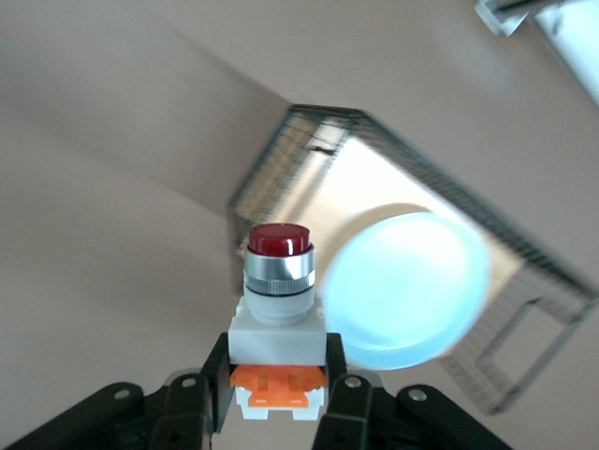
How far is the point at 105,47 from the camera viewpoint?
40.5cm

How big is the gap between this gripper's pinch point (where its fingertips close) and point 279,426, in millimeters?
555

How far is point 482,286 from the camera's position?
0.39 metres

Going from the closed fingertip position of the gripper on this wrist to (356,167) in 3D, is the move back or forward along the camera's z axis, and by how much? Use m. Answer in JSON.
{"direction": "forward", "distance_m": 0.177}

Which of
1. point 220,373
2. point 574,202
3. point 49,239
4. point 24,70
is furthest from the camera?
point 574,202

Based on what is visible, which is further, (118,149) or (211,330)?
(211,330)

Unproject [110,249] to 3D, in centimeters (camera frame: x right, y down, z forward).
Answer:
(-25.5, 2.8, 48.1)

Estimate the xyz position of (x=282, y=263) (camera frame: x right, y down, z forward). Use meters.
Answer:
(-0.007, 0.013, 0.130)

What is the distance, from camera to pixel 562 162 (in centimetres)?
56.8

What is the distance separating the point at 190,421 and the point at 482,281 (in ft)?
1.23

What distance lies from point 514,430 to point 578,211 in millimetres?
488

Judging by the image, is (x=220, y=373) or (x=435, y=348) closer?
(x=220, y=373)

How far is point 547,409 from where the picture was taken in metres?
0.77

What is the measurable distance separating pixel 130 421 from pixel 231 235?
408 millimetres

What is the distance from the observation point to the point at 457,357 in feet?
2.18

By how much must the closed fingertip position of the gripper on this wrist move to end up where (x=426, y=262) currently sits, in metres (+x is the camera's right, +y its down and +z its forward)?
(0.140, -0.028, 0.216)

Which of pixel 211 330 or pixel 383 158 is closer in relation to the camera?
pixel 383 158

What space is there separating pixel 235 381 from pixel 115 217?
401 millimetres

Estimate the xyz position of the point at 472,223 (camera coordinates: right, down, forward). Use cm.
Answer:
(17.9, -0.6, 38.2)

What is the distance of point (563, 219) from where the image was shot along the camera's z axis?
60.6 cm

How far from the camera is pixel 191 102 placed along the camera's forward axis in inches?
17.35

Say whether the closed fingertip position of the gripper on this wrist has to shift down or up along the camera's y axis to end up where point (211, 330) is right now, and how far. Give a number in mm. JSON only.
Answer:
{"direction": "down", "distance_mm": 92}

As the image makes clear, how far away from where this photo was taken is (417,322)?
0.41 meters

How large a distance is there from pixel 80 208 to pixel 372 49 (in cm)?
42.3

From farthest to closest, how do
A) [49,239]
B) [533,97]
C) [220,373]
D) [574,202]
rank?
[574,202] > [533,97] > [49,239] > [220,373]

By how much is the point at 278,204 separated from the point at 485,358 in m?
0.57

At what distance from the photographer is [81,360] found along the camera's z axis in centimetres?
52.5
